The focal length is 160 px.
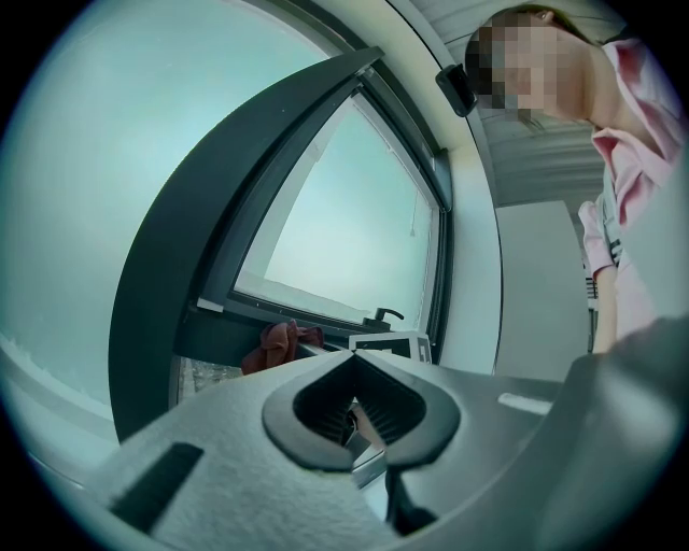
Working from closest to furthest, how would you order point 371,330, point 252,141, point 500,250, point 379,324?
point 252,141 < point 371,330 < point 379,324 < point 500,250

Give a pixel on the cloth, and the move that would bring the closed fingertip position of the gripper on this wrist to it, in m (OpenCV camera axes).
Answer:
(278, 345), offset (-0.097, 0.040, 0.077)

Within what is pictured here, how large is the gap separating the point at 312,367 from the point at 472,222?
107.4 centimetres

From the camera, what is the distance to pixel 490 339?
560 mm

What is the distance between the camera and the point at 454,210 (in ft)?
2.90

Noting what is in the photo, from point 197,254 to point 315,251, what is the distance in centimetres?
24.9

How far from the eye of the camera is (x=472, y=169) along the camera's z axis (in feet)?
2.84

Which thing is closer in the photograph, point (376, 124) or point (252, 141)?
point (252, 141)

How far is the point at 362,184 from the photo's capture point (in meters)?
0.48

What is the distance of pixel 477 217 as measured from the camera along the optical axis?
0.77 metres

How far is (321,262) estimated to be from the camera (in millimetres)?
375

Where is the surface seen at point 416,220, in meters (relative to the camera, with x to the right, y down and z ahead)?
(0.328, -0.255, 0.741)

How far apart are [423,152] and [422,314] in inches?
30.29

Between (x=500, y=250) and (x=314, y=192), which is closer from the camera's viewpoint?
(x=314, y=192)

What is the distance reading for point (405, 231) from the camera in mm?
656

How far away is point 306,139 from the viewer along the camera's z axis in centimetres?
24.9

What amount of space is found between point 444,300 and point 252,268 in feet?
2.66

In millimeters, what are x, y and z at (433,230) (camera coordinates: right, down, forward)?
(482, -237, 853)
